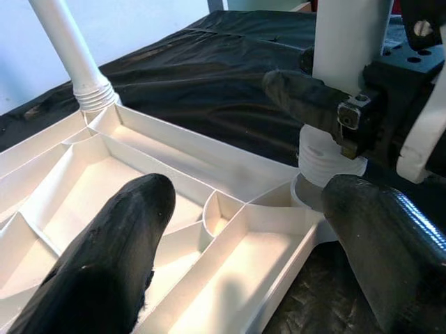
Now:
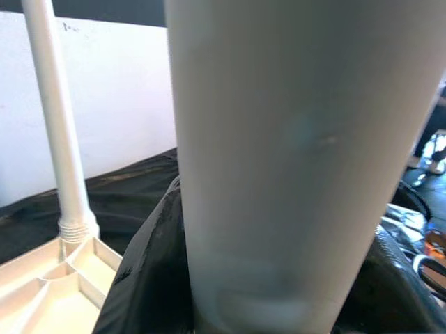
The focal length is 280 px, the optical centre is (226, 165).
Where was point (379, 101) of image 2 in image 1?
out of view
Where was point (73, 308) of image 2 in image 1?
[104, 167]
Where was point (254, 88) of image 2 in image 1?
out of view
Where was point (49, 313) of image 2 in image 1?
[81, 173]
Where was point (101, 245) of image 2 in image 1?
[123, 111]
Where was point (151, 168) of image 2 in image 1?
[172, 43]
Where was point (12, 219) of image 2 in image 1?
[40, 110]
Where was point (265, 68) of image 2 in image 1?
out of view
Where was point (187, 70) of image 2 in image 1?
out of view
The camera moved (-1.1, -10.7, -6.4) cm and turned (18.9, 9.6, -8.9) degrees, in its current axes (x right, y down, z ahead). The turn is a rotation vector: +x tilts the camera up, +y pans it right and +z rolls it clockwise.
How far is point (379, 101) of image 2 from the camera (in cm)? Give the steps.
In image 1: out of view, so can't triangulate
Estimated depth ~ 4.3 cm
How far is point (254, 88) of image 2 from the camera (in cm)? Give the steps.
In image 1: out of view, so can't triangulate
Estimated depth ~ 4.4 cm
